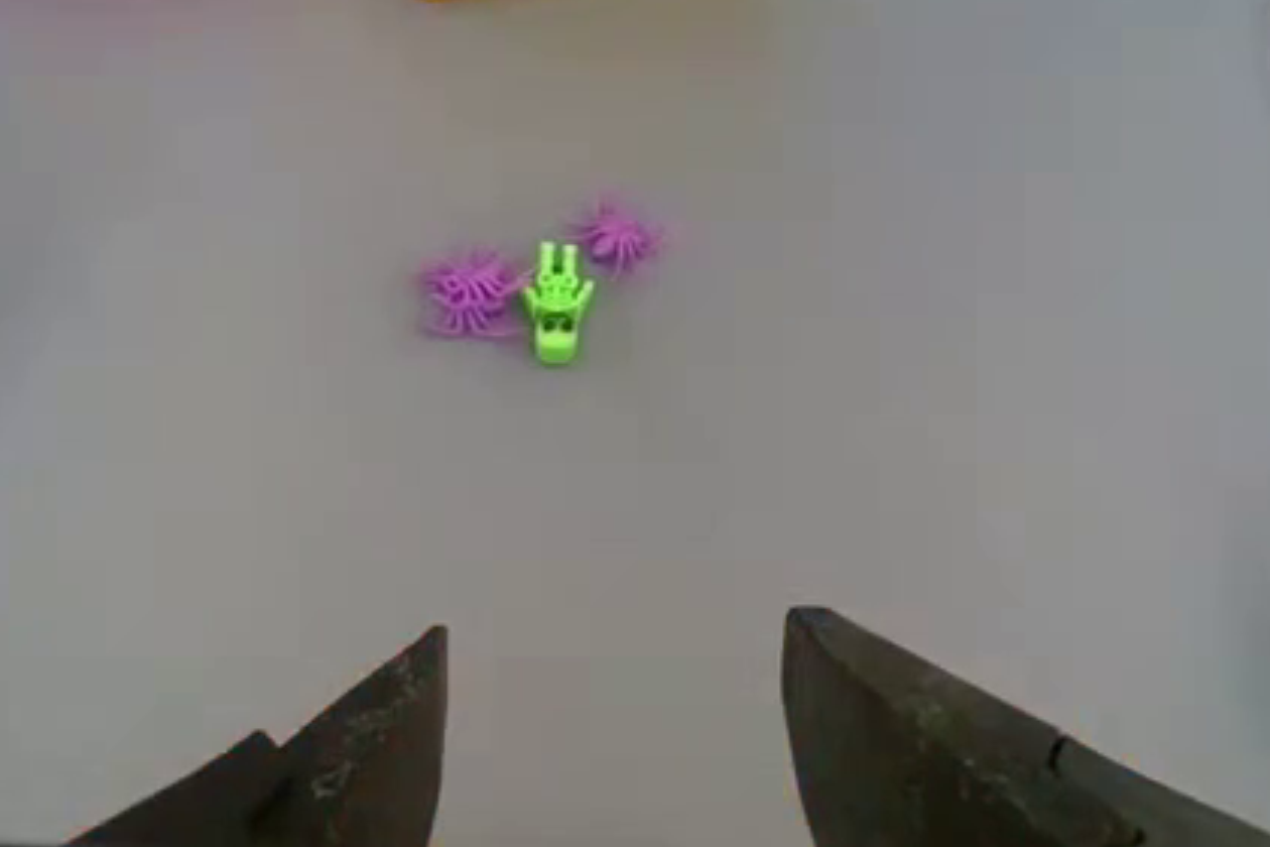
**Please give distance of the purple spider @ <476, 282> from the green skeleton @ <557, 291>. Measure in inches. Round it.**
1

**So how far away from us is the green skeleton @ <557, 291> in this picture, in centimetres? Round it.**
27

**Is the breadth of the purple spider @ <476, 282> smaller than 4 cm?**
yes

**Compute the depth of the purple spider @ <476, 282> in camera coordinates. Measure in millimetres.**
268

